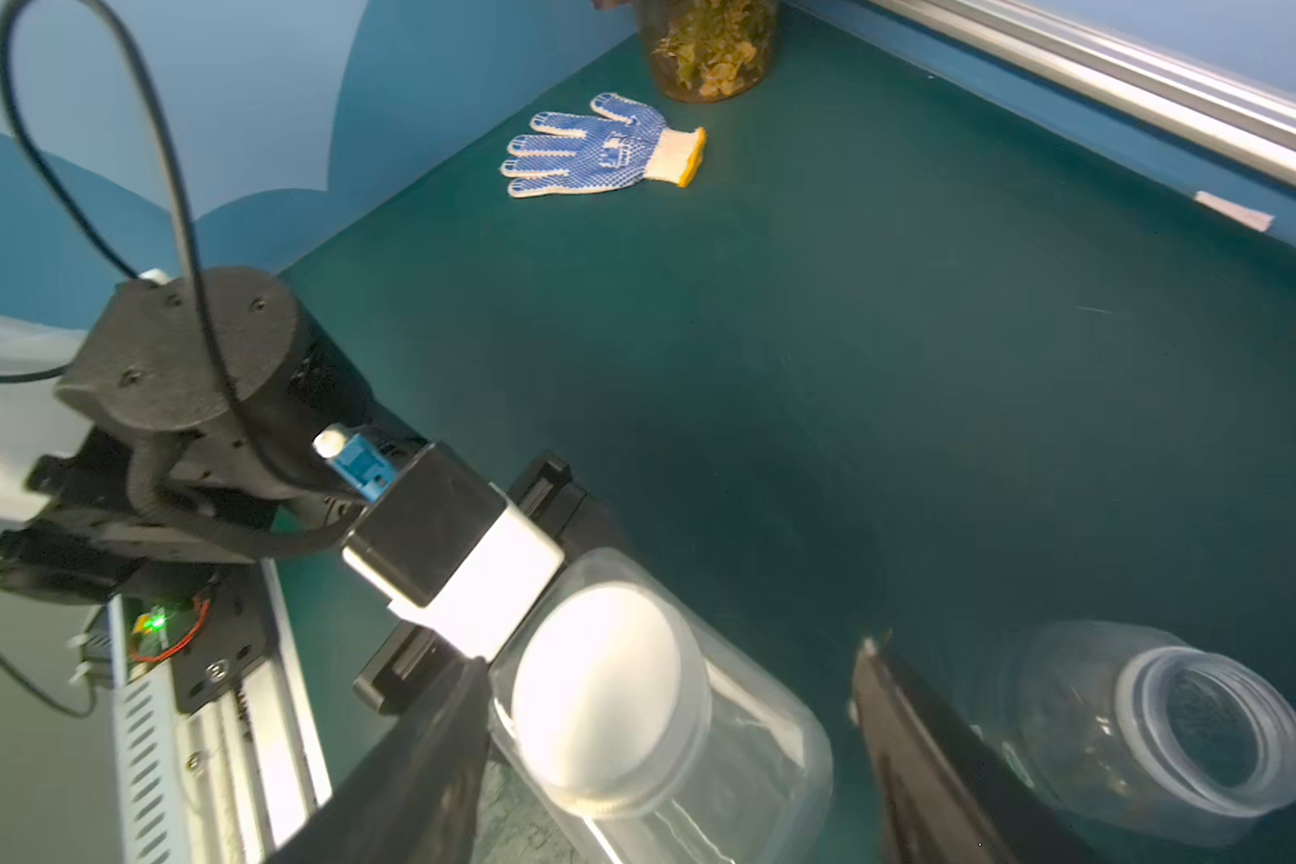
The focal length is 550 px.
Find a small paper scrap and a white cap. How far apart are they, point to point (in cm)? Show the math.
Small paper scrap: pixel (1252, 219), depth ≈ 40.8 cm
White cap: pixel (610, 698), depth ≈ 10.3 cm
Offset across the image ≈ 48.0 cm
Depth offset = 40.8 − 10.3 = 30.5 cm
Total distance = √(offset across the image² + depth offset²) = √(48.0² + 30.5²) = 56.9 cm
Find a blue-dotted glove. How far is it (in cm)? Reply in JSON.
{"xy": [589, 154], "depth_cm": 59.9}
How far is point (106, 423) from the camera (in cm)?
19.2
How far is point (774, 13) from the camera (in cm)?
57.3
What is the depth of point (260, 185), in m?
0.58
